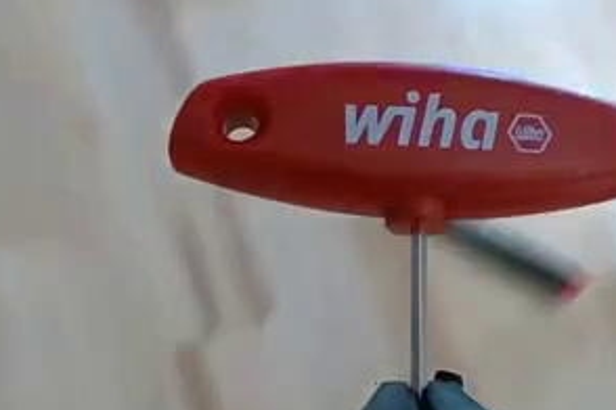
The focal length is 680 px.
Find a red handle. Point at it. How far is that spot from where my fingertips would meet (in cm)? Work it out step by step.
Where the fingertips would meet: pixel (422, 409), depth ≈ 10.9 cm
Red handle: pixel (411, 145), depth ≈ 10.3 cm
Ahead = object depth - fingertip depth = 10.3 - 10.9 = -0.6 cm
Right of the fingertips ≈ -0.2 cm
Down from the fingertips ≈ -4.1 cm
Straight-line distance = √(ahead² + right² + down²) = √((-0.6)² + (-0.2)² + (-4.1)²) = 4.1 cm
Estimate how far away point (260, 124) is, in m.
0.106
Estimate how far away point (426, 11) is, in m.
0.361
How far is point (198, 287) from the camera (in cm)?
23.8
